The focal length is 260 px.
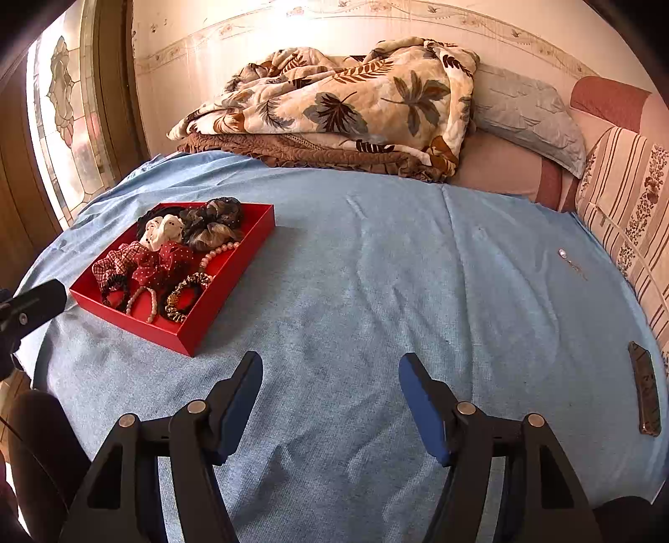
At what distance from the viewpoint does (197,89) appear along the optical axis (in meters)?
0.735

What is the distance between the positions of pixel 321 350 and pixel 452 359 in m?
0.120

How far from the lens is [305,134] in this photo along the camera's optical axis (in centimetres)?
51.9

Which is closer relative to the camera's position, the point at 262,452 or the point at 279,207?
the point at 262,452

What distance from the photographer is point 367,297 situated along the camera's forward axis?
10.51 inches

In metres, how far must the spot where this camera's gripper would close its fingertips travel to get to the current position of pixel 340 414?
0.073

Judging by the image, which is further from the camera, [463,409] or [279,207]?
[279,207]

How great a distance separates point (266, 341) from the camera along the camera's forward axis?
0.223 m

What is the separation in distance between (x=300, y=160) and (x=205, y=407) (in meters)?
0.606

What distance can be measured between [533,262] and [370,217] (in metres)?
0.277

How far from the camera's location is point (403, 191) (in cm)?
46.1

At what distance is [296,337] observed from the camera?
228mm

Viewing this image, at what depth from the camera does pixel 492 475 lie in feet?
0.412

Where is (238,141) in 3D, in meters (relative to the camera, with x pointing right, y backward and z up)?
(-0.262, -0.617, 0.422)

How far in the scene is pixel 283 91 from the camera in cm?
50.5

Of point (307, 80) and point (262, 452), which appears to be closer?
point (262, 452)

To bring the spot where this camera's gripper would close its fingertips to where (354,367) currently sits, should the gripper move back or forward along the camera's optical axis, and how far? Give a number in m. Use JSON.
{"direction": "forward", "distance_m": 0.077}

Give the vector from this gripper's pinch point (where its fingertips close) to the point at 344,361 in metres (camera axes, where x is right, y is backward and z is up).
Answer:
(0.011, -0.081, -0.025)

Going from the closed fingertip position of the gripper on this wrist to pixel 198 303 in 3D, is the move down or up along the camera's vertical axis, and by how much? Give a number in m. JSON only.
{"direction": "up", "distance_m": 0.023}

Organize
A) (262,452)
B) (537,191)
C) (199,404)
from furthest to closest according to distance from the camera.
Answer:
(537,191), (262,452), (199,404)

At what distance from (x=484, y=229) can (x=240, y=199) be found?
0.439m

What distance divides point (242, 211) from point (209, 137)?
53.3cm

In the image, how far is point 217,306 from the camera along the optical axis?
0.793 ft

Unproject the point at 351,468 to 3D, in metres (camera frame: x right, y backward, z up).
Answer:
(0.015, -0.143, -0.123)

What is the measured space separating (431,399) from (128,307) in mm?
313

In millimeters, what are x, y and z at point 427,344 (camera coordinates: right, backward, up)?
(91, -223, -52)

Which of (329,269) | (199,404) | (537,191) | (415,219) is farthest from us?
(537,191)
